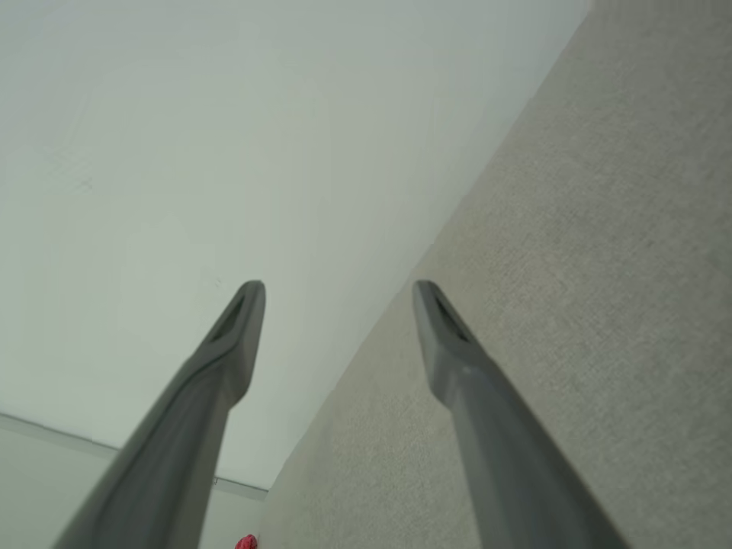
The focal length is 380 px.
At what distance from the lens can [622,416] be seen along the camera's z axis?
0.180 metres

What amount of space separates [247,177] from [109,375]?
0.621 m

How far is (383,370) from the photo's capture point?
43.0 cm

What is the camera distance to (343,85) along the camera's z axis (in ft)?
1.775

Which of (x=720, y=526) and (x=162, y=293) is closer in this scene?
(x=720, y=526)

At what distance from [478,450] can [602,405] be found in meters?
0.160

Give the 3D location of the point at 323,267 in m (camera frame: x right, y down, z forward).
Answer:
(-0.079, -0.014, 0.695)

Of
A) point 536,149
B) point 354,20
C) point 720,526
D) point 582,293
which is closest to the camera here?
point 720,526

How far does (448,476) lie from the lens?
25.9cm

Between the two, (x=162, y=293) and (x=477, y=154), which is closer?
(x=477, y=154)

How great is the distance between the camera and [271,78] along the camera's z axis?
20.94 inches

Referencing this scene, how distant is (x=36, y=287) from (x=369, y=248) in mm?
696

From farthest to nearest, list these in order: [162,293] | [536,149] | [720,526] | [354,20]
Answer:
[162,293] → [354,20] → [536,149] → [720,526]

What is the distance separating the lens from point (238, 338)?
0.086 meters

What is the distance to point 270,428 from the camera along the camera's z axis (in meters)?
0.931

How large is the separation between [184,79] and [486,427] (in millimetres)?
632

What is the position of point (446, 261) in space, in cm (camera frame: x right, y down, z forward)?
(8.5, -1.4, 40.0)

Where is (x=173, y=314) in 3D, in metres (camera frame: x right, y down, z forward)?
(-0.402, 0.084, 0.744)

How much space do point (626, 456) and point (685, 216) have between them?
120mm

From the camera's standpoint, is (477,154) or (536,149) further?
(477,154)

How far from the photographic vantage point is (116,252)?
66.8 centimetres

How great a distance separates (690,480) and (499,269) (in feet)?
0.585

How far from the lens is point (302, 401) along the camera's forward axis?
2.884ft
